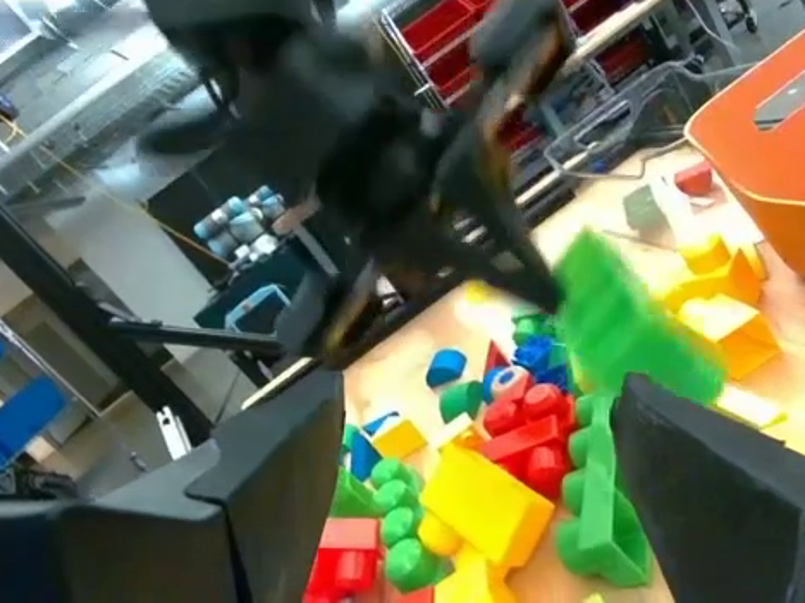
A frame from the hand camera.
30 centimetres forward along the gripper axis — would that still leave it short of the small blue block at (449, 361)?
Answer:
Yes
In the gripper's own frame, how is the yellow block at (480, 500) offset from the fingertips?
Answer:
Right 1.5 centimetres; down 14.6 centimetres; forward 13.9 centimetres
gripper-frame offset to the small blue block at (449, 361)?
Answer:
Right 0.6 centimetres; down 19.8 centimetres; forward 39.8 centimetres
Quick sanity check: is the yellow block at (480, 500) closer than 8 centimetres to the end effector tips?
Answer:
No
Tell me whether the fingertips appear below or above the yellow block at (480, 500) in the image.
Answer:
Above
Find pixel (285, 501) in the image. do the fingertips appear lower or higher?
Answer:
Higher
